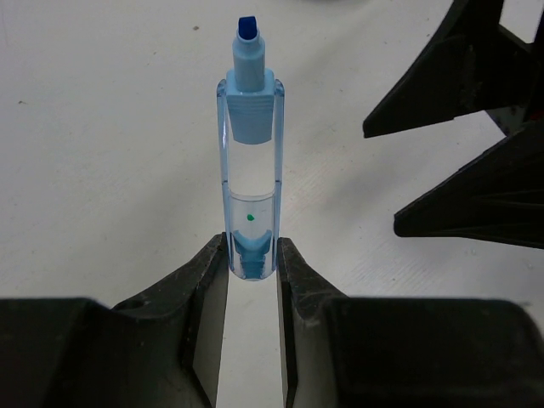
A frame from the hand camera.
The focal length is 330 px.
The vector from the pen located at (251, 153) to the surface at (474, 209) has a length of 103 millimeters.
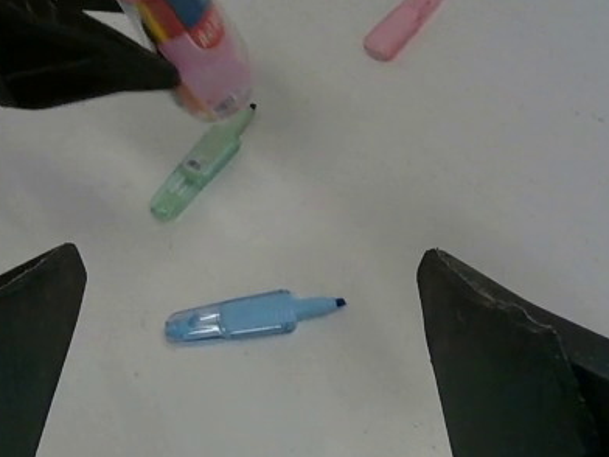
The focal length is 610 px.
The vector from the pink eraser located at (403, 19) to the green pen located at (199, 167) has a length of 199 millimeters.
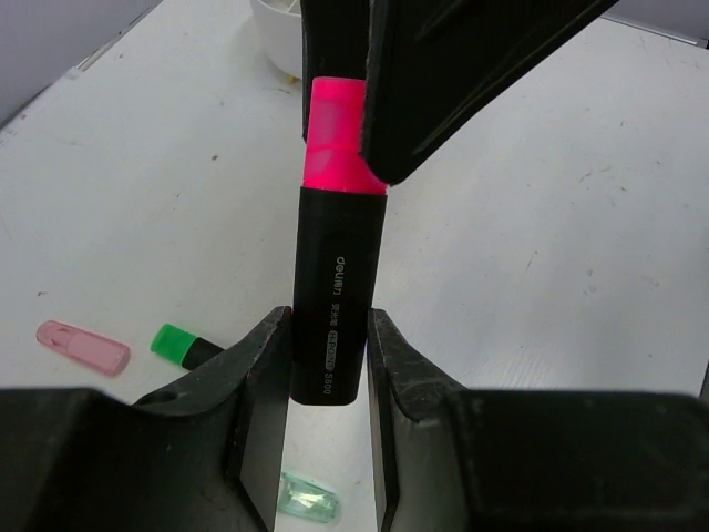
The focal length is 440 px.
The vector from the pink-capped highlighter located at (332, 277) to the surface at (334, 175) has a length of 31 millimeters.
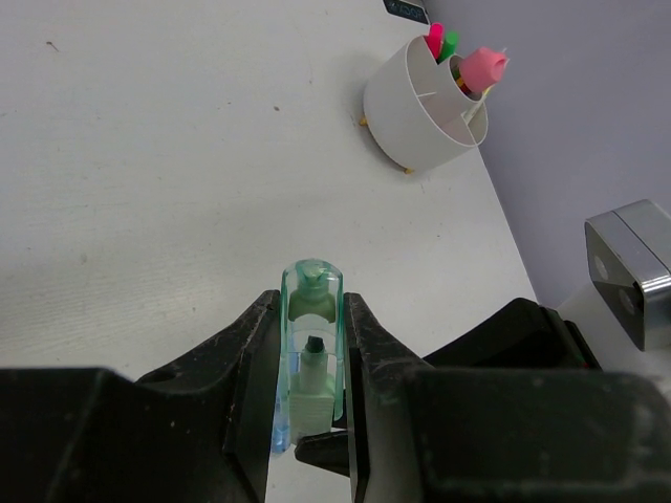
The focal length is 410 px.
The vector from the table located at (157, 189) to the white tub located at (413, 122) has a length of 283 millimeters.
